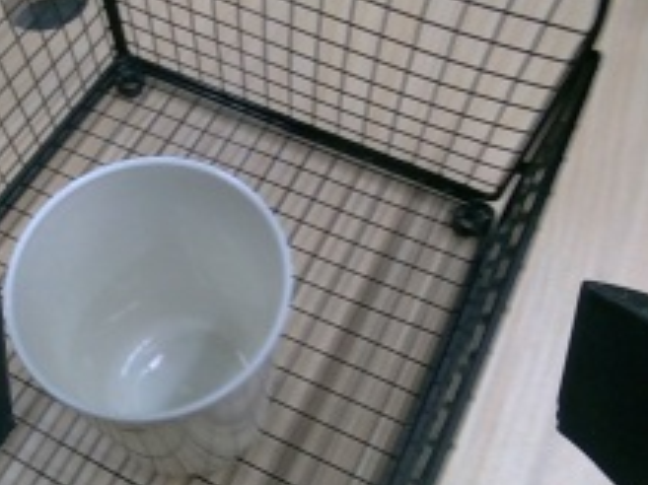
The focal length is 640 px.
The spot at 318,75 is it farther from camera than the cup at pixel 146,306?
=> yes
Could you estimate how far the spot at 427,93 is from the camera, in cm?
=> 34.2
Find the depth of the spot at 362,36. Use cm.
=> 35.8
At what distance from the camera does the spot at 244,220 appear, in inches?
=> 7.2
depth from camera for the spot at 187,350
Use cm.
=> 25.9
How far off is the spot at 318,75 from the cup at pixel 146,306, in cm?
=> 16.2
